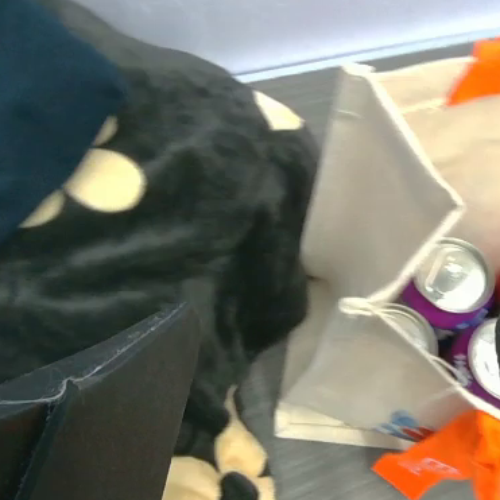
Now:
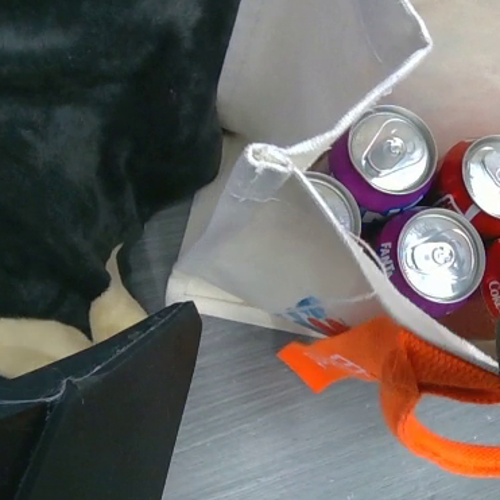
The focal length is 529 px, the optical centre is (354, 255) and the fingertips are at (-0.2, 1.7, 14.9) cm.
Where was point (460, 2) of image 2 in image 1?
[487, 151]
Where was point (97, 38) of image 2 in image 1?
[210, 226]
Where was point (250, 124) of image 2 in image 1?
[331, 271]
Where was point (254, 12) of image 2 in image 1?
[327, 191]
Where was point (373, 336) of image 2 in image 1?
[458, 431]
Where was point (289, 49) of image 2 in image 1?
[361, 214]
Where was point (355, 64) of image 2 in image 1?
[408, 221]
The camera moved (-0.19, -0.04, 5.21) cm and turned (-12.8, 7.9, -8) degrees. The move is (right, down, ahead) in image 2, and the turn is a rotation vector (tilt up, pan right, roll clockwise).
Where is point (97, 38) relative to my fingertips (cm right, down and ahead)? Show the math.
In image 1: (210, 226)
Lens distortion: small, but the shift is too small to rely on once the turn is undone
Estimated depth ≈ 25.8 cm
Right of the camera ≈ -12.7 cm
Down from the camera ≈ -10.7 cm
Offset = (right, down, depth) − fingertips = (-12.7, -10.7, 25.8) − (-0.2, 1.7, 14.9) = (-12.5, -12.4, 10.9) cm
Would closing now pinch that exact spot? no
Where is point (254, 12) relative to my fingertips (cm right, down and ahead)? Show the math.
In image 1: (327, 191)
Lens distortion: small
Without the rotation = (327, 191) rotated by (12.8, -7.9, 8) degrees = (268, 55)
Disparity in y = 55 − 12 = 43 px
Pixels from centre = 55 − 255 = -200 px
Depth = (focal length × move down − pixels from centre × move ahead) / disparity = (529 × (-0.04) − (-200) × 5.21) / 43 = (-21.16 − (-1042)) / 43 = 1020.84 / 43 = 23.7 cm
Right of the camera = (x − centre x) × depth / focal length = (254 − 354) × 23.7 / 529 = -4.5 cm
Down from the camera = (y − centre y) × depth / focal length = (12 − 255) × 23.7 / 529 = -10.9 cm
Offset = (right, down, depth) − fingertips = (-4.5, -10.9, 23.7) − (-0.2, 1.7, 14.9) = (-4.3, -12.6, 8.8) cm
Would closing now pinch that exact spot? no
